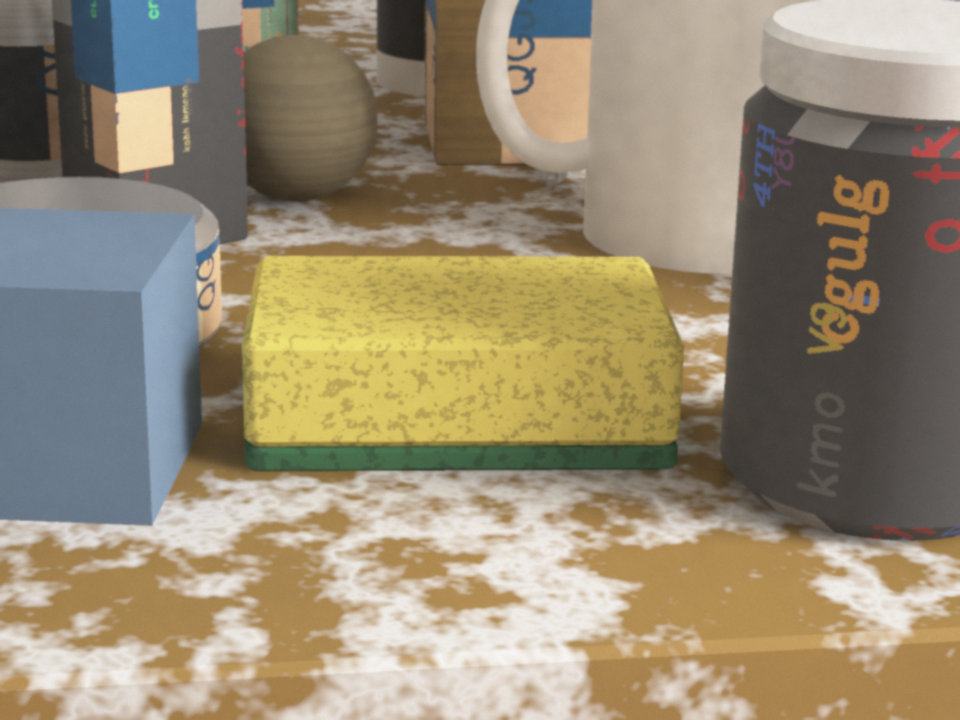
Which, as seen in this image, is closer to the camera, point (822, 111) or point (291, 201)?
point (822, 111)

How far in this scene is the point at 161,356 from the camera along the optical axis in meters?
0.415

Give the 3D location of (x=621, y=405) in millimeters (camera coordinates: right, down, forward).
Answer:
(33, 11, 438)

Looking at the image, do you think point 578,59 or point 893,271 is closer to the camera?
point 893,271

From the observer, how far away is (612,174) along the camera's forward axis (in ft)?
1.952

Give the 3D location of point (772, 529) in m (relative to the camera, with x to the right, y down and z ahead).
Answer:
(0.065, 0.038, 0.416)

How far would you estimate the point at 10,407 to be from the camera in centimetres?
40.4

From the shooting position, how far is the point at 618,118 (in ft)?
1.927

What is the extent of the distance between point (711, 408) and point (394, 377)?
94mm

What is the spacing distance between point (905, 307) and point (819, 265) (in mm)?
20

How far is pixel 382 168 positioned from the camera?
2.288 ft

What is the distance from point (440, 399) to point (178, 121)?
188 millimetres

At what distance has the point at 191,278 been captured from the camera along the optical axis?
1.463ft

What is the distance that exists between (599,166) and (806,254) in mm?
213

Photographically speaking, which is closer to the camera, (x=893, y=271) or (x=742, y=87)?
(x=893, y=271)

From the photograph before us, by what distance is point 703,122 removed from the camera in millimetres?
571

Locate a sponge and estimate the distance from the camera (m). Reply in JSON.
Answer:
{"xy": [459, 365], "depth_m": 0.432}

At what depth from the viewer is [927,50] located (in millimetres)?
375
